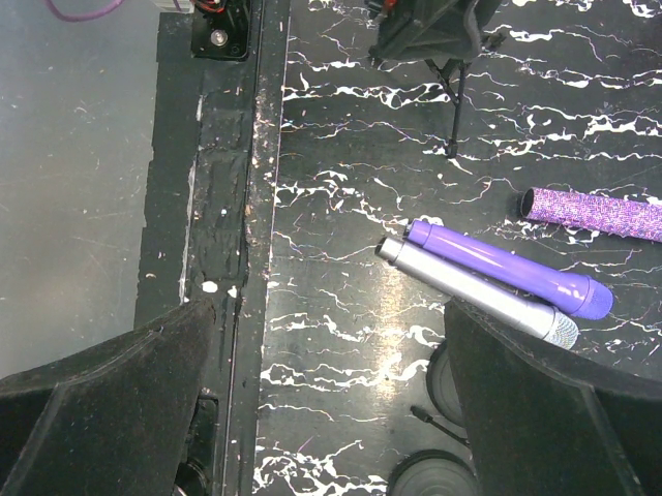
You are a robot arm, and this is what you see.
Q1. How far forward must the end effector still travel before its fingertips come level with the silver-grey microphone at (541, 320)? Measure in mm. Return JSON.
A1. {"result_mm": 146}

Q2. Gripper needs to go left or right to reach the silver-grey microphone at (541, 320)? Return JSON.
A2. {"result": "right"}

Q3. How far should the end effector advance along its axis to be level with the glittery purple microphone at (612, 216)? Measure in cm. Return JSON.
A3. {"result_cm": 24.2}

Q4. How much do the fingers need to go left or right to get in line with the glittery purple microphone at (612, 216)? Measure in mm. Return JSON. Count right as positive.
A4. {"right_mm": 317}

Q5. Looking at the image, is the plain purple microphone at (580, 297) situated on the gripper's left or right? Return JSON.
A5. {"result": "right"}

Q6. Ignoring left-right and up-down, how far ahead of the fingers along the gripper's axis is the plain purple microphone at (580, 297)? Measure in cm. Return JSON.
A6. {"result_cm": 16.6}

